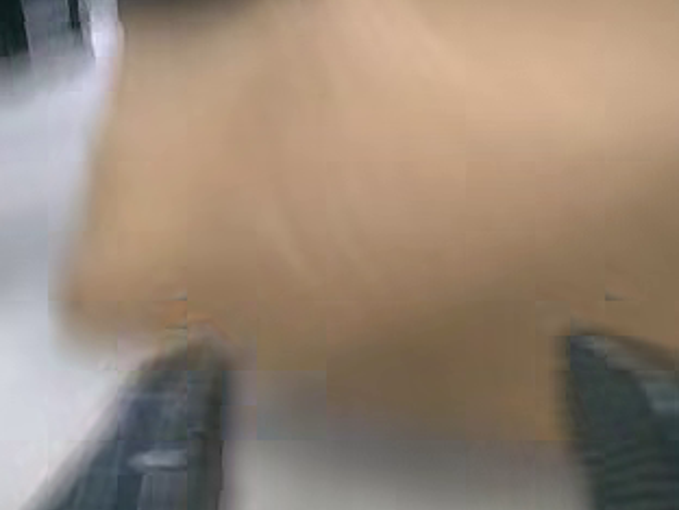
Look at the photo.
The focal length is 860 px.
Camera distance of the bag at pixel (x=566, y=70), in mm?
roughly 136 millimeters
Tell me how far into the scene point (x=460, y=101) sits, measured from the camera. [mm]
roughly 144 millimeters
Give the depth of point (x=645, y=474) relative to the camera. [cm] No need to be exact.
roughly 7 centimeters
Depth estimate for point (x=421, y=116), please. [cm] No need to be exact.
roughly 15 centimeters
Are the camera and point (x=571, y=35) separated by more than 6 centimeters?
yes
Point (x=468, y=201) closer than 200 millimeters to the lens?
yes
